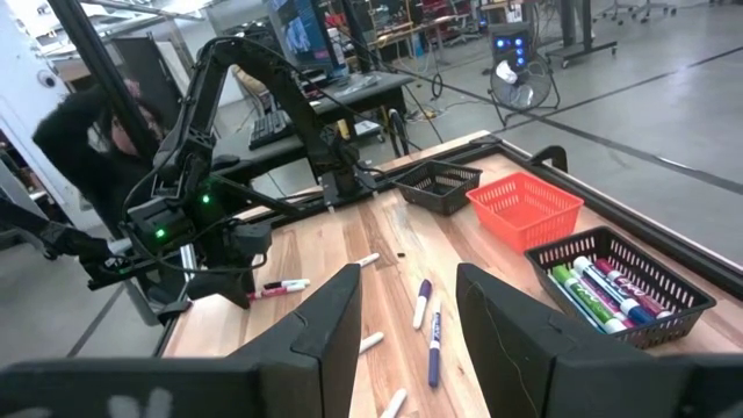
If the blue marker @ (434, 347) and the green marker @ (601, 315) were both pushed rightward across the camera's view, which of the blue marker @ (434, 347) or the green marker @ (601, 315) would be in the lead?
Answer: the green marker
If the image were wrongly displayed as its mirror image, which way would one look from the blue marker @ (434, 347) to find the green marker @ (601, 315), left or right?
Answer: left
